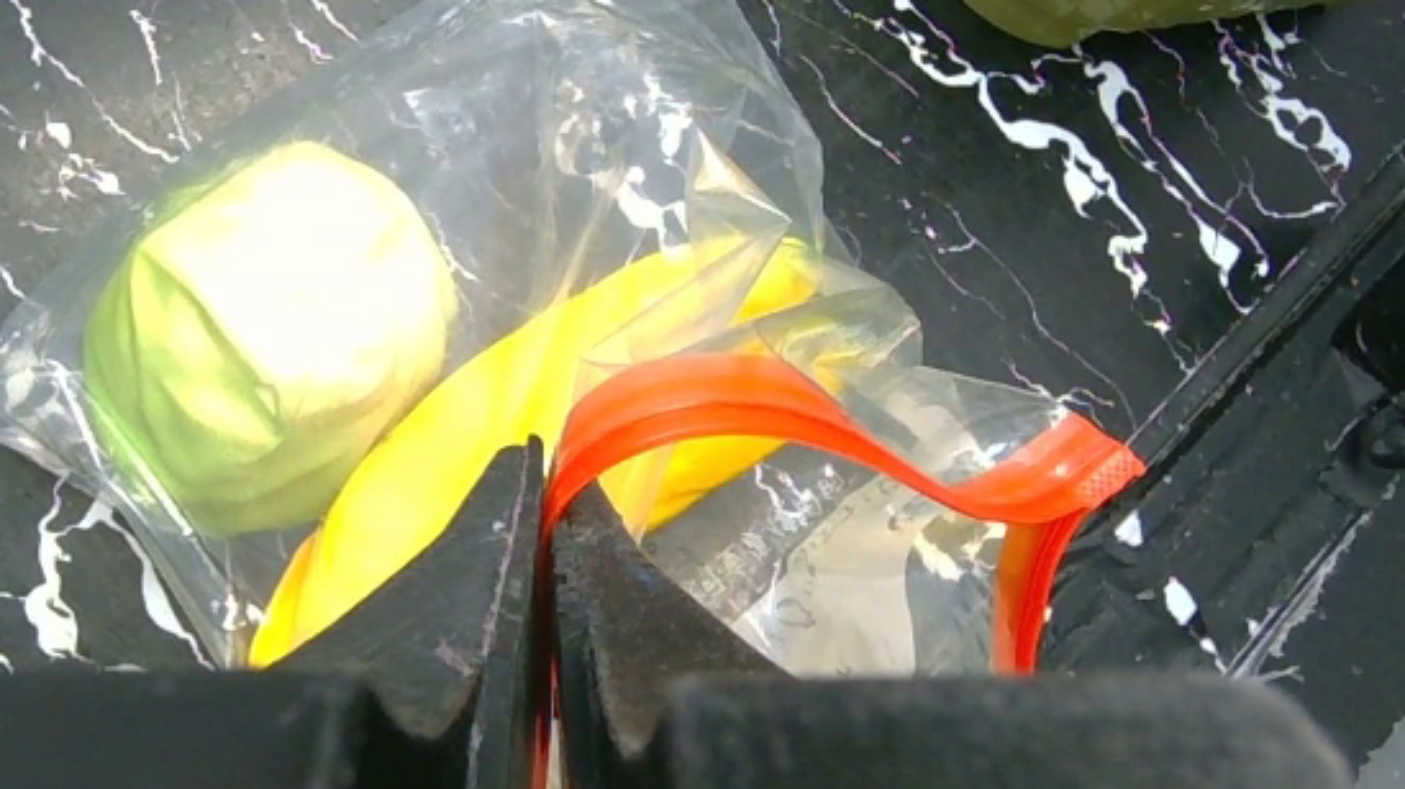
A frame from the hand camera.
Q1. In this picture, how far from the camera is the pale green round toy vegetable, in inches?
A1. 10

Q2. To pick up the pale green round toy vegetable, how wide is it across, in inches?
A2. 3

